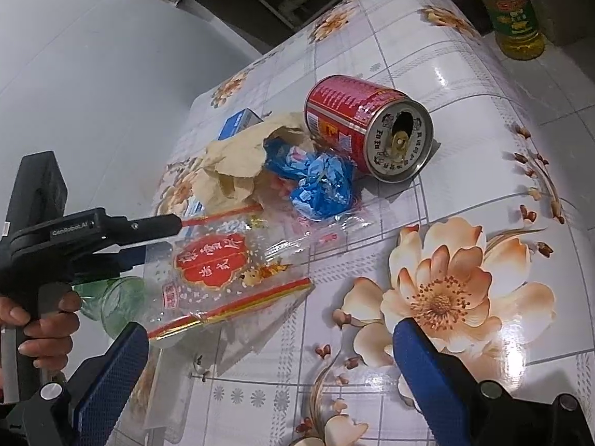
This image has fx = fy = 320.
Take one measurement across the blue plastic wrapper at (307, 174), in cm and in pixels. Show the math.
Physical span ≈ 4.8 cm
Edge pixels: (297, 211), (314, 154)
Apparent span = √((314 − 297)² + (211 − 154)²) = 59 px
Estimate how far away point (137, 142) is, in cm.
63.4
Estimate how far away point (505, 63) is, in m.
0.640
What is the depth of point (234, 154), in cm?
29.5
